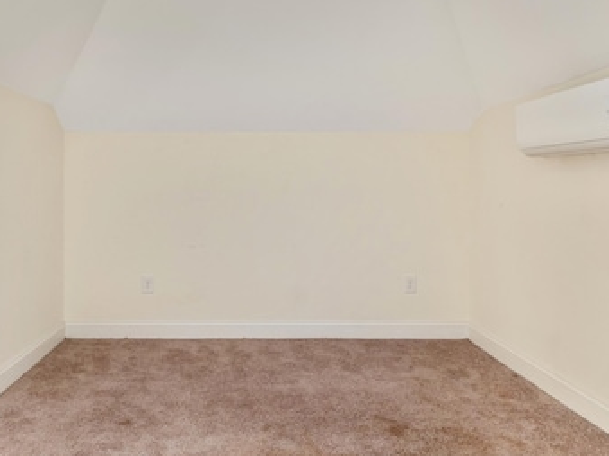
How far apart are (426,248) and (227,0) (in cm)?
201

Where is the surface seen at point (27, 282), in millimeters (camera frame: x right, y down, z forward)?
(-1539, 302, 2381)

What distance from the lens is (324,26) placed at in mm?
2444

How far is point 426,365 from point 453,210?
102 centimetres

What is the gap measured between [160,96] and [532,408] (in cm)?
250

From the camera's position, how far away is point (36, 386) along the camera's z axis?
86.4 inches

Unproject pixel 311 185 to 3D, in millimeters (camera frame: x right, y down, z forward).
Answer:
(24, -295, 3072)

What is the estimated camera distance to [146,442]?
1.81 meters

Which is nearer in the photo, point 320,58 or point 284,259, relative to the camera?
point 320,58

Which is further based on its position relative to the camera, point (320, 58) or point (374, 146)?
point (374, 146)

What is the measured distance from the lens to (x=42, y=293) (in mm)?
2562

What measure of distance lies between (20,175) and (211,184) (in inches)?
45.4

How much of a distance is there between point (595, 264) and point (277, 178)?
1717 millimetres

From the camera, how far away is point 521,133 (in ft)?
7.78

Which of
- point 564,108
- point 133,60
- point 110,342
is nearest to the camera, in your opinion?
point 564,108

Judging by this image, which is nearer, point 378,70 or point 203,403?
point 203,403

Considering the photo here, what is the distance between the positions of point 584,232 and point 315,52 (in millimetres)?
1568

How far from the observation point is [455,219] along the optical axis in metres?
3.21

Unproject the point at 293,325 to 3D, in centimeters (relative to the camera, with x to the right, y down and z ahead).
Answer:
(-10, 63, 313)

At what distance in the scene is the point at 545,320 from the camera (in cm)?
250

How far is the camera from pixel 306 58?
2.59 meters

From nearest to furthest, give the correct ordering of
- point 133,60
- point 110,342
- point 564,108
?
point 564,108 < point 133,60 < point 110,342

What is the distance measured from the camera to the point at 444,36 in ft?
8.51
